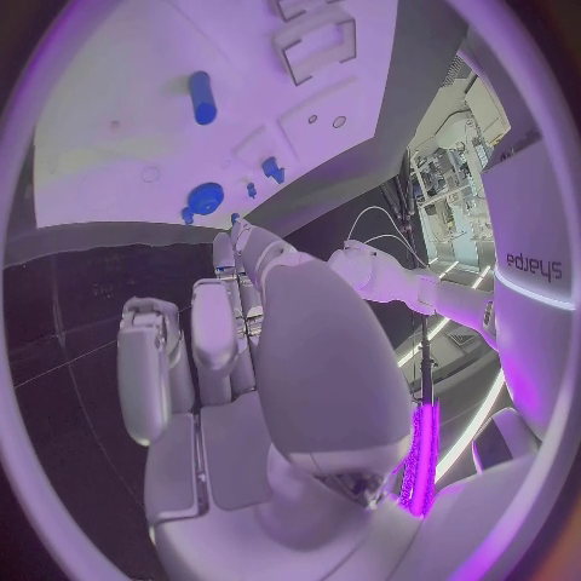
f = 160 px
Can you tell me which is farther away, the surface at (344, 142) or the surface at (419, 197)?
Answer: Out of the surface at (344, 142) and the surface at (419, 197), the one further from the camera is the surface at (419, 197).
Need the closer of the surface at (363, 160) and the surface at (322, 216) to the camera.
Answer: The nearer to the camera, of the surface at (363, 160) and the surface at (322, 216), is the surface at (363, 160).
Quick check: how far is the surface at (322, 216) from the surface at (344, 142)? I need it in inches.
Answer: The surface at (322, 216) and the surface at (344, 142) sit about 18.6 in from each other.
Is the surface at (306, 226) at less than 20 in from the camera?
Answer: no
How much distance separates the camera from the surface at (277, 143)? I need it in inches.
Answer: The camera is separated from the surface at (277, 143) by 7.9 in.
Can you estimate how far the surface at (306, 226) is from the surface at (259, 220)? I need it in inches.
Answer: The segment joining the surface at (259, 220) and the surface at (306, 226) has a length of 13.5 in.
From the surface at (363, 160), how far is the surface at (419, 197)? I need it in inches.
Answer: Going straight from the surface at (363, 160) to the surface at (419, 197) covers 121.8 in.
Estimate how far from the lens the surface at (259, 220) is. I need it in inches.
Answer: The z-distance from the camera to the surface at (259, 220) is 18.3 in.
